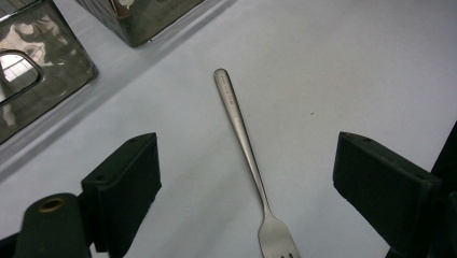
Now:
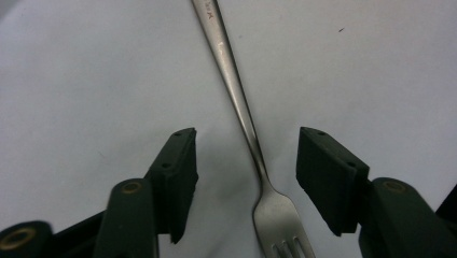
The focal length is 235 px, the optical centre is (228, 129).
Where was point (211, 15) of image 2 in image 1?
[232, 102]
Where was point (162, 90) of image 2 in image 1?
[199, 145]
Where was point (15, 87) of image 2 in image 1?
[107, 138]
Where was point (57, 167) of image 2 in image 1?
hidden
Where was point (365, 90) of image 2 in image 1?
[332, 151]
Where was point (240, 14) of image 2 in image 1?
[250, 102]
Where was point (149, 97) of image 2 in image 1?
[190, 149]
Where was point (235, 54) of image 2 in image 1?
[246, 125]
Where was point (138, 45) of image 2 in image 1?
[186, 117]
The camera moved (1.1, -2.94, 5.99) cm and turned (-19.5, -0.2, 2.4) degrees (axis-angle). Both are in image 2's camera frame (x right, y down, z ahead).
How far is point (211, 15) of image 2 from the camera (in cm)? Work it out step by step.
Match in image 1: (232, 102)
Lens distortion: small
With the camera's turn undone = (232, 102) rotated by (19.5, 0.2, -2.4) degrees = (230, 14)
Parallax in x = 230 − 211 = 19 px
Pixels from centre = 230 − 228 = 2 px
Depth = (focal length × move right − pixels from centre × move ahead) / parallax = (235 × 1.1 − 2 × 5.99) / 19 = (258.5 − 11.98) / 19 = 246.52 / 19 = 13.0 cm
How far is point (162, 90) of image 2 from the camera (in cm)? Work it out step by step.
Match in image 1: (199, 145)
Lens distortion: small
With the camera's turn undone = (199, 145) rotated by (19.5, 0.2, -2.4) degrees = (198, 65)
Parallax in x = 198 − 162 = 36 px
Pixels from centre = 198 − 228 = -30 px
Depth = (focal length × move right − pixels from centre × move ahead) / parallax = (235 × 1.1 − (-30) × 5.99) / 36 = (258.5 − (-179.7)) / 36 = 438.2 / 36 = 12.2 cm
